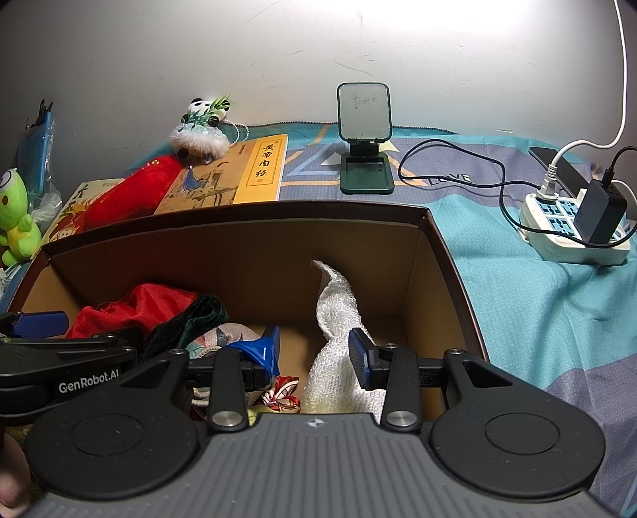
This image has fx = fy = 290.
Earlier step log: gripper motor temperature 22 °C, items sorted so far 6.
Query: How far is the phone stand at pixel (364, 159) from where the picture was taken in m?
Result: about 0.416 metres
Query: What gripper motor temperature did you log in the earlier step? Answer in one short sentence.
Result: The gripper motor temperature was 22 °C.
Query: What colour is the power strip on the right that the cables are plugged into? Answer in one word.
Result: White
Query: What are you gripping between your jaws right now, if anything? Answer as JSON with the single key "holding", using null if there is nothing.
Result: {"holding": null}
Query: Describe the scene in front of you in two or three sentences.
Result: An open brown box holding a white mesh-like item and some red, dark green and blue items sits on a surface covered with blue and grey patterned fabric. Behind it are a small panda toy, books, a dark green folding stand and a green toy, with a white power strip and cables to the right. My black gripper is in the foreground with its jaws open over the box.
